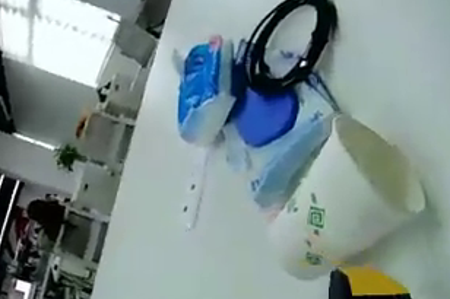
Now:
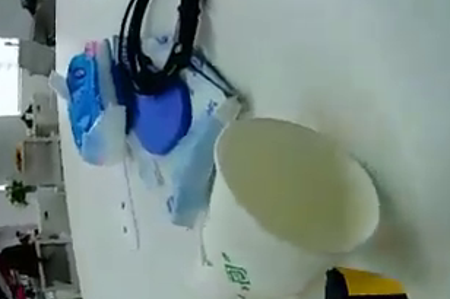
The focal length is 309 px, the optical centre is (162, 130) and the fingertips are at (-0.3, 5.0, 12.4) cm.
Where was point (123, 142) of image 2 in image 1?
[219, 129]
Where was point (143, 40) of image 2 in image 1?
[268, 50]
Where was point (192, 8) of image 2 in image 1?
[322, 36]
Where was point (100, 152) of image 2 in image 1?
[197, 129]
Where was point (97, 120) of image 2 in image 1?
[207, 101]
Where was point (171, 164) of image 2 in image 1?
[264, 154]
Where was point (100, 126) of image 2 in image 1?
[207, 107]
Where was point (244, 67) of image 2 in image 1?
[353, 94]
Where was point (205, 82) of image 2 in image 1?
[317, 96]
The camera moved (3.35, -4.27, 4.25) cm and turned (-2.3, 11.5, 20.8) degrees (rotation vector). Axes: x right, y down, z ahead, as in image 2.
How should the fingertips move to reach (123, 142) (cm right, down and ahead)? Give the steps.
Same point in image 1: (219, 129)
Lens distortion: small
With the camera's turn undone = (219, 129) rotated by (2.3, -11.5, -20.8) degrees = (152, 108)
Parallax in y = 108 - 142 = -34 px
Pixels from centre = 108 - 130 = -22 px
Depth = (focal length * move down - pixels from centre * move ahead) / parallax = (309 * (-4.27) - (-22) * 4.25) / (-34) = (-1319.43 - (-93.5)) / (-34) = -1225.93 / (-34) = 36.1 cm
Right of the camera = (x - centre x) * depth / focal length = (123 - 162) * 36.1 / 309 = -4.6 cm
Down from the camera = (y - centre y) * depth / focal length = (142 - 130) * 36.1 / 309 = 1.4 cm
Offset = (right, down, depth) - fingertips = (-4.6, 1.4, 36.1) - (-0.3, 5.0, 12.4) = (-4.3, -3.6, 23.7) cm
Between the fingers? no
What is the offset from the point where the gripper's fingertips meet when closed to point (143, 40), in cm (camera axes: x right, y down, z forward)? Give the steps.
Same point in image 1: (268, 50)
Lens distortion: too large to triangulate
Depth by eye: about 32.4 cm
Right of the camera: about -2.0 cm
Down from the camera: about -9.9 cm
Offset = (right, down, depth) - fingertips = (-2.0, -9.9, 32.4) - (-0.3, 5.0, 12.4) = (-1.7, -14.9, 20.0) cm
Between the fingers? no
